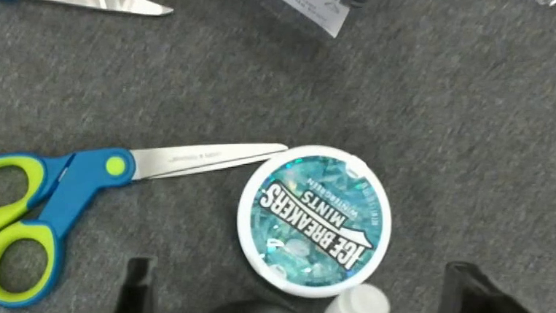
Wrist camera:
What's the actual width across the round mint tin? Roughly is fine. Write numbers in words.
eight centimetres
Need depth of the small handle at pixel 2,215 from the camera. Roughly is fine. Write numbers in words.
twenty-nine centimetres
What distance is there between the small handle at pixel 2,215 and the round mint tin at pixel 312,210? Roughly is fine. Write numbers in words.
sixteen centimetres
